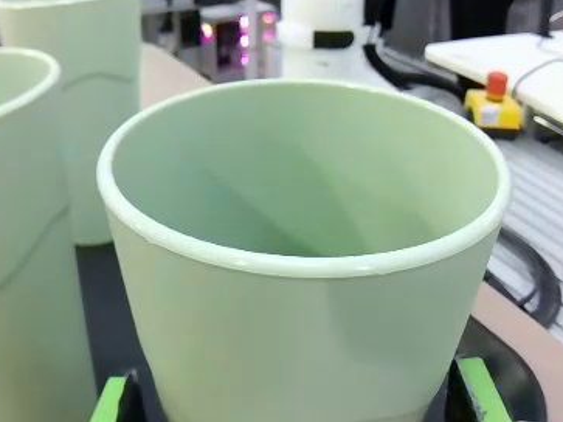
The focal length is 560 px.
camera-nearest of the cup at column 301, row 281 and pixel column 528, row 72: cup at column 301, row 281
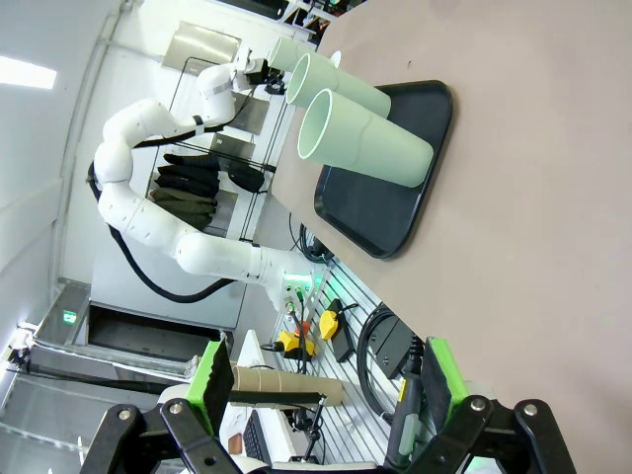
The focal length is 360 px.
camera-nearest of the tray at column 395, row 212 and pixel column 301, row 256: tray at column 395, row 212
